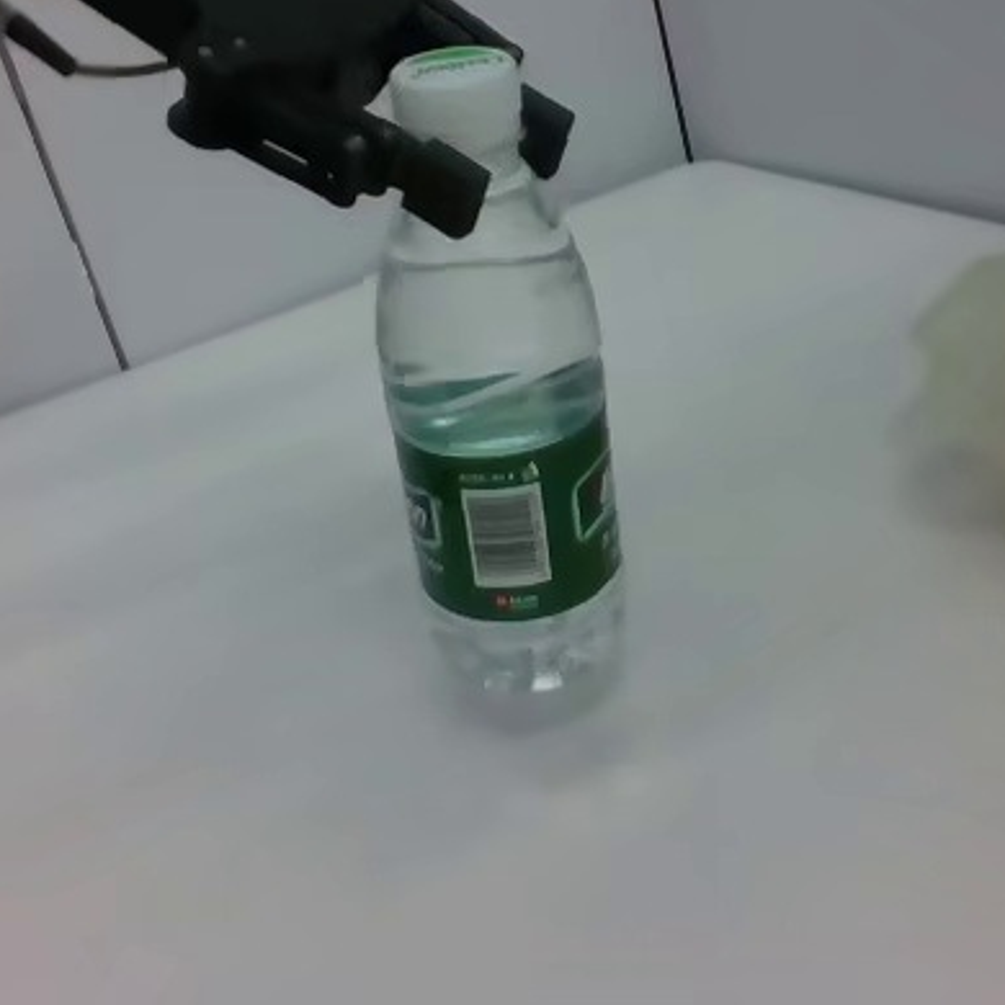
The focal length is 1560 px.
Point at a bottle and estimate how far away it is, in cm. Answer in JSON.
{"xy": [490, 341], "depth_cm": 43.3}
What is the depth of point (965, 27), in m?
0.79
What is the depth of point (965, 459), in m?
0.58
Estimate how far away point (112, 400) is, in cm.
89.0
